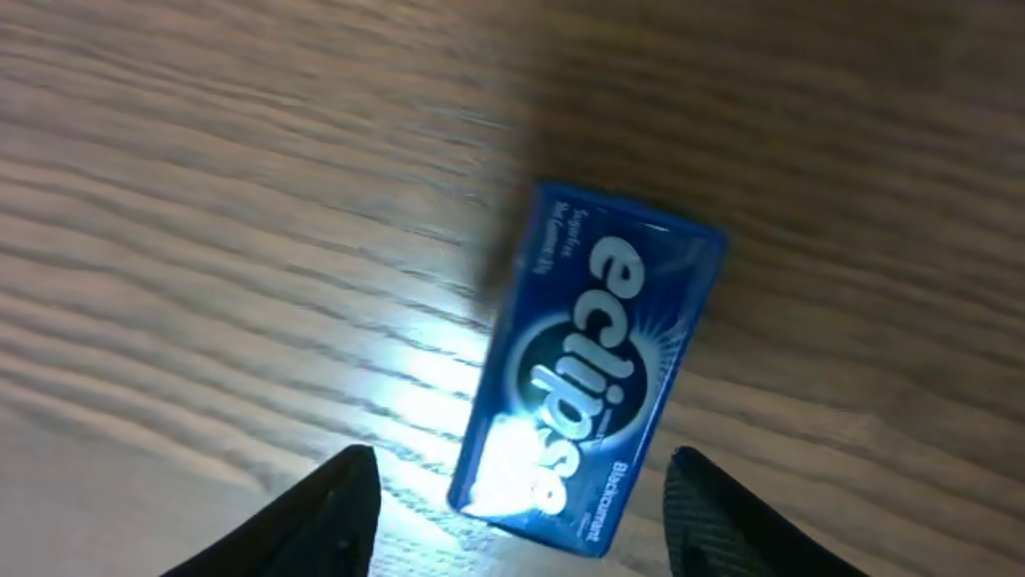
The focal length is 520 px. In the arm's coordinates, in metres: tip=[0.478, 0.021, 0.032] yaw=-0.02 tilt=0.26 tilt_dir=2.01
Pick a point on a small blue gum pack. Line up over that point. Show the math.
Small blue gum pack: pixel (593, 369)
Going straight down, the gripper lands at: (522, 430)
Gap right in the picture ~ 0.015 m
Gap up in the picture ~ 0.015 m
Picture right, in the arm's axes = (cos(yaw), sin(yaw)) = (cos(-0.02), sin(-0.02)) = (1.000, -0.020)
Picture up, in the arm's axes = (-sin(yaw), cos(yaw)) = (0.020, 1.000)
Move = gap right * picture right + gap up * picture up = 0.015 * (1.000, -0.020) + 0.015 * (0.020, 1.000) = (0.015, 0.015) m
Goal = tip + move = (0.478, 0.021) + (0.015, 0.015) = (0.493, 0.036) m
Distance to move = sqrt(0.015**2 + 0.015**2) = 0.021 m
Lined up already (within 0.02 m)? 0.021 >= 0.02, so no
